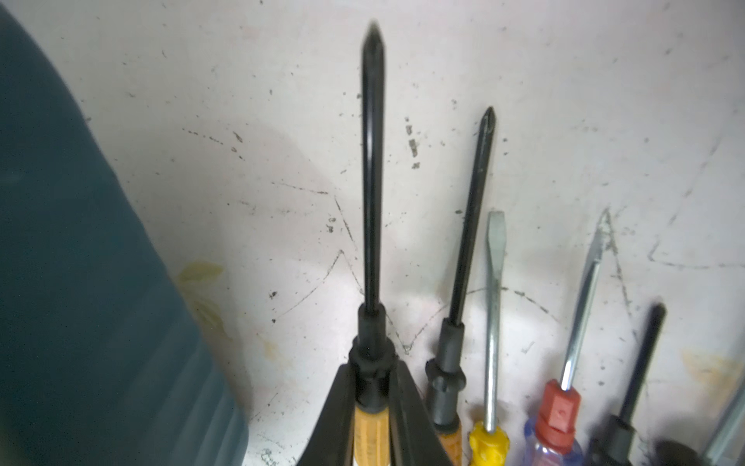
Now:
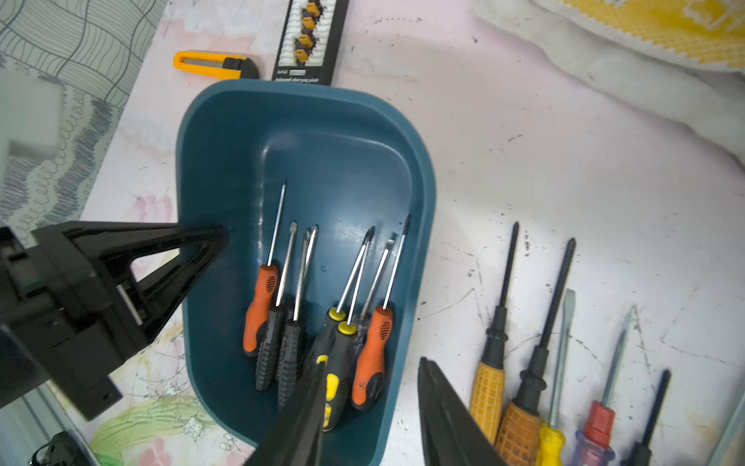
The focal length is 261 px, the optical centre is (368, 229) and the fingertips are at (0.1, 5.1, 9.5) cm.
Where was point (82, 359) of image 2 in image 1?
out of view
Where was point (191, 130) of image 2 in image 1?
out of view
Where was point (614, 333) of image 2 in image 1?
[573, 265]
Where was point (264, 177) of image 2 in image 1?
out of view
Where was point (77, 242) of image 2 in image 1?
out of view
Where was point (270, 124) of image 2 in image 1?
out of view
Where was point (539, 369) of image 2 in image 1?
[451, 360]
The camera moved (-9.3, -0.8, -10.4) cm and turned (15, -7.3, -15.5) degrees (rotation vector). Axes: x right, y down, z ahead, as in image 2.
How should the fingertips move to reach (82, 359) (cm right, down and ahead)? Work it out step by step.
Same point in image 1: out of view, so can't triangulate
Depth: about 11.1 cm
Right of the camera: about -12.2 cm
Down from the camera: about 5.2 cm
From the fingertips = (right, down, depth) - fingertips = (-12.2, 5.2, 11.1) - (0.1, 5.1, 9.5) = (-12.3, 0.1, 1.6) cm
Would the fingertips close on that exact spot? no
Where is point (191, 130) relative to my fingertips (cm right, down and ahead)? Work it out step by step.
Same point in image 1: out of view, so can't triangulate
Depth: about 16.7 cm
Right of the camera: about -11.4 cm
Down from the camera: about -5.9 cm
From the fingertips = (right, down, depth) - fingertips = (-11.4, -5.9, 16.7) - (0.1, 5.1, 9.5) = (-11.5, -11.0, 7.2) cm
Would the fingertips close on that exact spot? no
